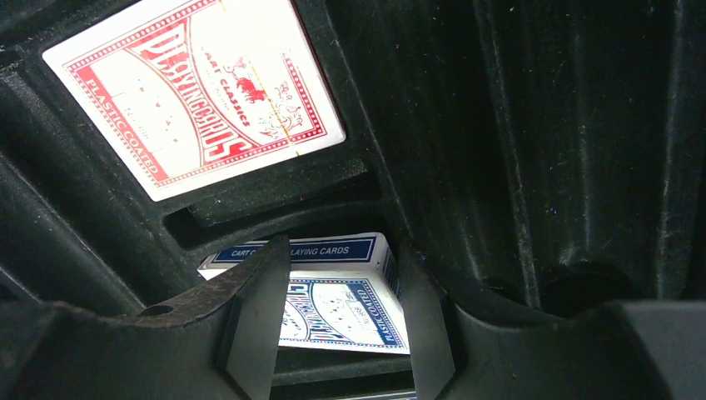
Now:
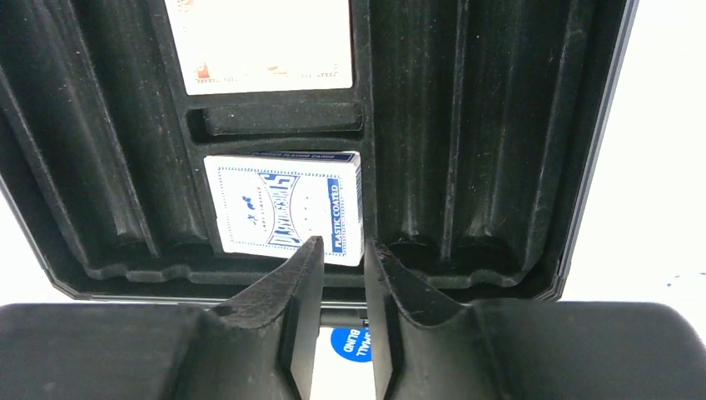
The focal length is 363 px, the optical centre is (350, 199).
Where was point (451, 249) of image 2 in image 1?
[540, 295]
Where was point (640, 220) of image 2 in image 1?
out of view
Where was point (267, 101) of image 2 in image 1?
[248, 181]
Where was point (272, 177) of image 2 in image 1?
hidden
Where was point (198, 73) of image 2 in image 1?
[155, 176]
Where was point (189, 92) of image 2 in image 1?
[154, 198]
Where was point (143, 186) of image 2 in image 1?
[155, 299]
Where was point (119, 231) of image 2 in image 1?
hidden
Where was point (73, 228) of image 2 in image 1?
hidden
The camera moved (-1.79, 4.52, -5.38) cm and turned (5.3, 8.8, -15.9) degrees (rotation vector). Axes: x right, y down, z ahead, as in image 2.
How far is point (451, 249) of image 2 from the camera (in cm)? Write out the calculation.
Match in image 1: (540, 295)
Lens distortion: small
Without the rotation = (540, 295) rotated by (-5.3, -8.8, 15.9) degrees = (443, 365)
Parallax in y = 365 - 249 = 116 px
Pixels from centre = 365 - 199 = 166 px
Depth = (focal length * move down - pixels from centre * move ahead) / parallax = (363 * 4.52 - 166 * (-5.38)) / 116 = (1640.76 - (-893.08)) / 116 = 2533.84 / 116 = 21.8 cm
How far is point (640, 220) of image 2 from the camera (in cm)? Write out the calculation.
Match in image 1: out of view, so can't triangulate
Depth by eye: about 23.2 cm
